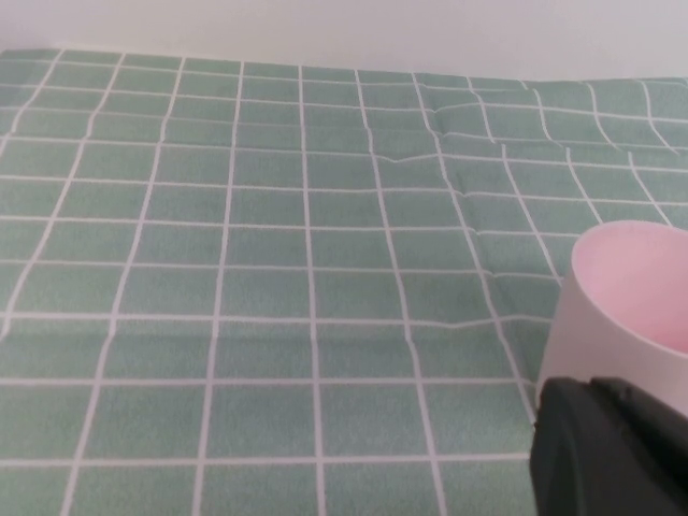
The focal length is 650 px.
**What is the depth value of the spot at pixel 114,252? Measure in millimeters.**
I'd estimate 380 millimeters.

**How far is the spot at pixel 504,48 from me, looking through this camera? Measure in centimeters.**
The camera is 61.8 centimeters from the spot at pixel 504,48.

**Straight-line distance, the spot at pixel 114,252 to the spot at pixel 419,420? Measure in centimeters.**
They're about 20.2 centimeters apart.

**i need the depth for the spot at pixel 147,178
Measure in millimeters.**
About 443 millimeters from the camera.

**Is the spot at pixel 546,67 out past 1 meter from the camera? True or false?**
false

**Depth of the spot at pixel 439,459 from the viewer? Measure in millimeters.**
281 millimeters.

